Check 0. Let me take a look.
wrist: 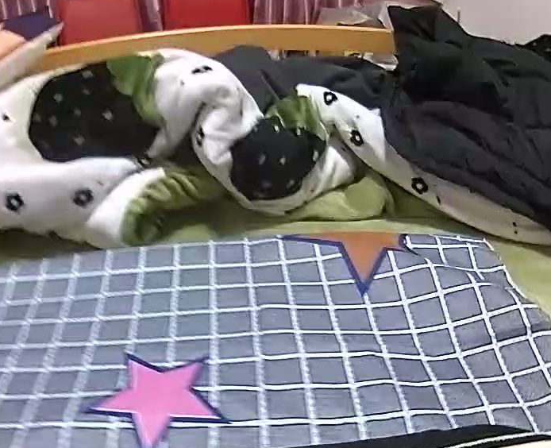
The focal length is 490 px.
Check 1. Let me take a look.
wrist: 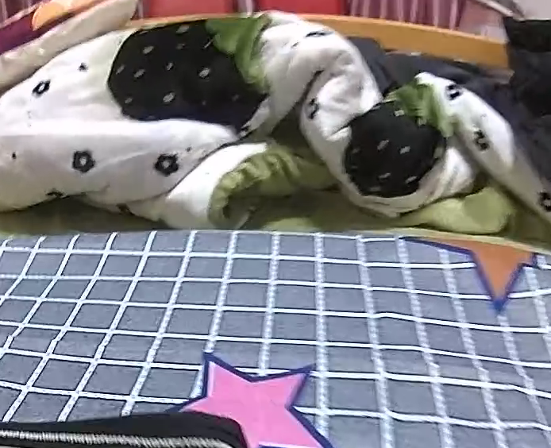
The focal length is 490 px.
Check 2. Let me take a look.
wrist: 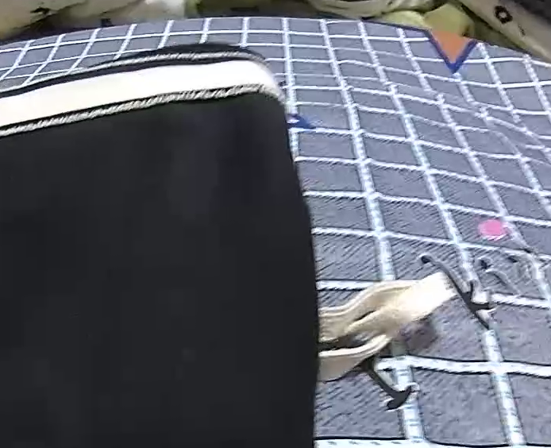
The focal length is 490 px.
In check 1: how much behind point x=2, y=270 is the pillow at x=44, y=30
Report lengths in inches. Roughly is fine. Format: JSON {"estimate_in": 5}
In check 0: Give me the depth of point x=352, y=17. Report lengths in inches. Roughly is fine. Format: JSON {"estimate_in": 81}
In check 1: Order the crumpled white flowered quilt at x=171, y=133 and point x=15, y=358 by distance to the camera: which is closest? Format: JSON {"estimate": "point x=15, y=358"}
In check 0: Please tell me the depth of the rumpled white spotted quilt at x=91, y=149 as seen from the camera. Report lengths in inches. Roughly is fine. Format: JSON {"estimate_in": 24}
